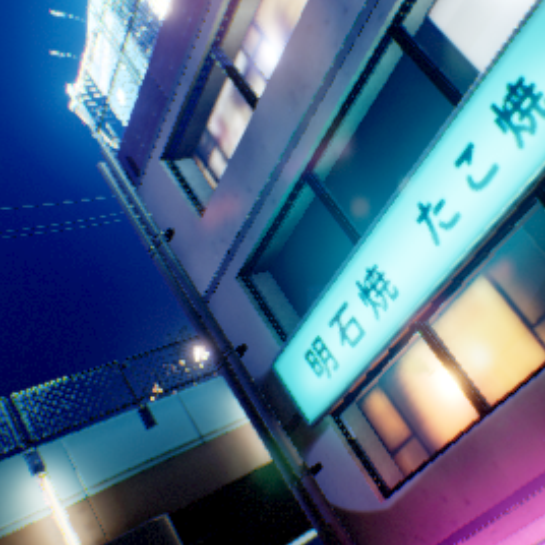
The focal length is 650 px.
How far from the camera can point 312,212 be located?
11.1 metres

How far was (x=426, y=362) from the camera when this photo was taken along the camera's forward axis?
9.77 metres

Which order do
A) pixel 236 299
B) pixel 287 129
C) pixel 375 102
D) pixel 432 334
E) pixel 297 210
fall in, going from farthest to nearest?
1. pixel 236 299
2. pixel 297 210
3. pixel 287 129
4. pixel 375 102
5. pixel 432 334

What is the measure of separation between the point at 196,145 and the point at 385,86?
16.7 feet

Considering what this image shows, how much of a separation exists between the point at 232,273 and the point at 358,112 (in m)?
3.97

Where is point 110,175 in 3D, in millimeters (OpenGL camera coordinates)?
(-3281, 2063, -14340)

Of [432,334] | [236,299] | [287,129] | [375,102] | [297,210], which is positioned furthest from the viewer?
[236,299]

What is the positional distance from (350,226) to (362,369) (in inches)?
85.0

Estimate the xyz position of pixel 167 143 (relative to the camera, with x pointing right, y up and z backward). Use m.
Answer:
(-1.93, 2.52, -12.96)

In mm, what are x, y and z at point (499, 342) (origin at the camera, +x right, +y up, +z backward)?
(3146, -965, -8646)

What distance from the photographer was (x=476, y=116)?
7.38 m

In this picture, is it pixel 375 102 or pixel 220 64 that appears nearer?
pixel 375 102

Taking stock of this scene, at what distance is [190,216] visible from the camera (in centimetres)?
1286

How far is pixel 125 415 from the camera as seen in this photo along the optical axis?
52.2ft

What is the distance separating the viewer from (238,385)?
12.2 meters

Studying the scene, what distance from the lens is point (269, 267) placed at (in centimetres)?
1236

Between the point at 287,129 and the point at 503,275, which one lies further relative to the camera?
the point at 287,129

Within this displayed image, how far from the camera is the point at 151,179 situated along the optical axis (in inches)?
539

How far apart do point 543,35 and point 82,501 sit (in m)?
12.6

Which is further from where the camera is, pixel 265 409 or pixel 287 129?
pixel 265 409

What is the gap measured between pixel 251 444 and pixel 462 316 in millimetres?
8995

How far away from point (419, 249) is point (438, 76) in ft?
7.38

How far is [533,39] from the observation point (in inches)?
261
